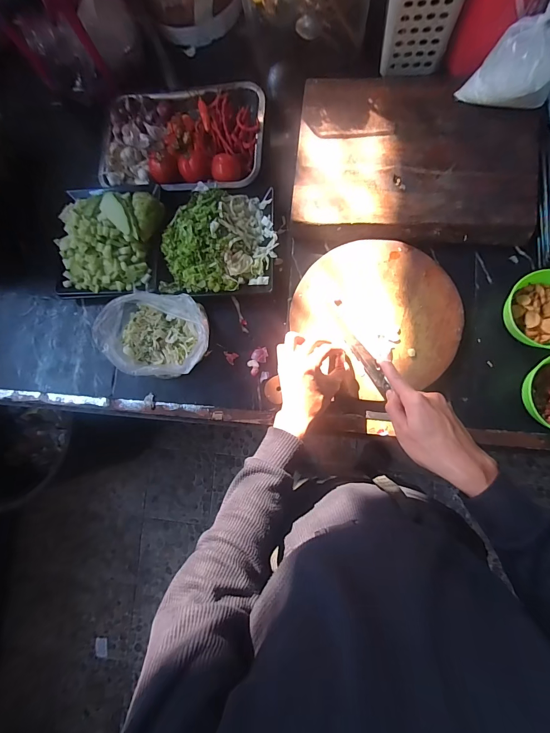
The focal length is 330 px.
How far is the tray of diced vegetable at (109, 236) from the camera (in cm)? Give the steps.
Endpoints: (54, 241), (153, 241)
True span ≈ 17.2 cm
Span in the image = 153 − 54 = 99 px
Distance from the camera = focal length × true span / span in the image = 330 × 17.2 / 99 = 57.3 cm
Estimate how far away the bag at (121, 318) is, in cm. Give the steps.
Endpoints: (92, 335), (209, 335)
True span ≈ 18.9 cm
Span in the image = 209 − 92 = 117 px
Distance from the camera = focal length × true span / span in the image = 330 × 18.9 / 117 = 53.3 cm
